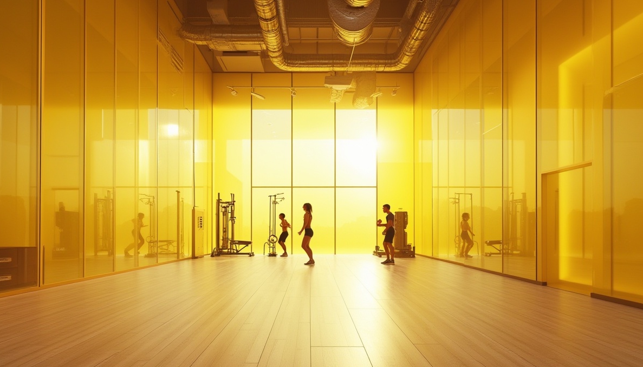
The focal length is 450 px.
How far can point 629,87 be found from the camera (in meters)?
5.21

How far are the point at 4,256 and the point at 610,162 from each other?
7.28 meters

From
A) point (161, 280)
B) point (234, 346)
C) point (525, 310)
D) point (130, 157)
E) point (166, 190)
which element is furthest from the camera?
point (166, 190)

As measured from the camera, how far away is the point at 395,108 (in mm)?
15440

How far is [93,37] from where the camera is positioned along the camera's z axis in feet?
23.8

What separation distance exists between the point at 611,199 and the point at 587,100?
1358 millimetres

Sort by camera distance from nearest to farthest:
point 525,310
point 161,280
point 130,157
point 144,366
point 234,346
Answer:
point 144,366, point 234,346, point 525,310, point 161,280, point 130,157

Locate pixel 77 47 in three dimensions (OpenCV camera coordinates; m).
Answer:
(-3.67, -2.04, 6.76)

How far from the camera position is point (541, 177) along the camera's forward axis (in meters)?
7.01

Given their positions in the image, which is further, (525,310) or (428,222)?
(428,222)

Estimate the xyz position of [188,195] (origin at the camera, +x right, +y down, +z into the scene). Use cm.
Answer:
(-365, 32, 1237)

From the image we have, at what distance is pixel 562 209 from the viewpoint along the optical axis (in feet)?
22.2

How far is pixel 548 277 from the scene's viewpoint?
691 centimetres

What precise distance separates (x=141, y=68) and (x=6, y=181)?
4388 millimetres

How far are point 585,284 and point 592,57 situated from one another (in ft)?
9.98

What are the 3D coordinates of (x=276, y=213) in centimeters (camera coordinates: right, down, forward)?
(-148, 97, 1483)

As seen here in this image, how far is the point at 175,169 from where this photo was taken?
11151 mm

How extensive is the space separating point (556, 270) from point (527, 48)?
3582mm

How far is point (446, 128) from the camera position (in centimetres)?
1178

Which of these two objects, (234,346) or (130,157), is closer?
(234,346)

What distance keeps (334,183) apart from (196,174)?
4.46 meters

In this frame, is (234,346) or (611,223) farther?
(611,223)

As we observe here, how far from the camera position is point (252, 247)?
14611mm
